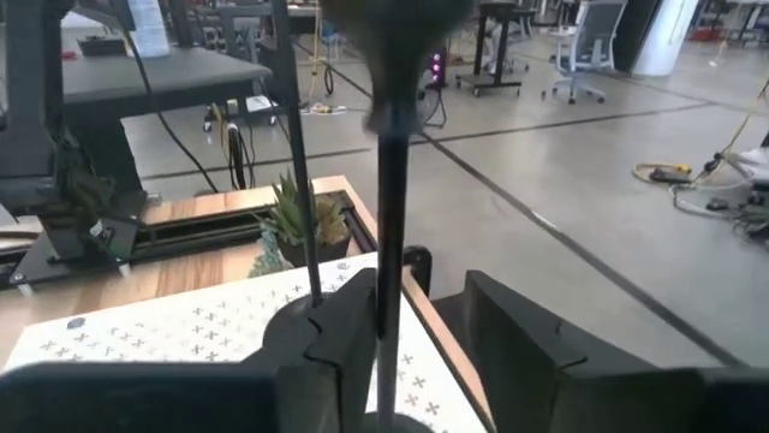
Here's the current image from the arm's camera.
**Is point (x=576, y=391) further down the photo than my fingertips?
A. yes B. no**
A. yes

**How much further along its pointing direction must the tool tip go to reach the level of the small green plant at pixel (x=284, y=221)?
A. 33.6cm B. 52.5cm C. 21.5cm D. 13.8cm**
A. 33.6cm

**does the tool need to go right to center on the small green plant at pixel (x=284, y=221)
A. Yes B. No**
B. No

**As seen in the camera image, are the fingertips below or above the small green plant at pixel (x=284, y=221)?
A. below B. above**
A. below

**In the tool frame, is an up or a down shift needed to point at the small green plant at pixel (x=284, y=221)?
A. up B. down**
B. down

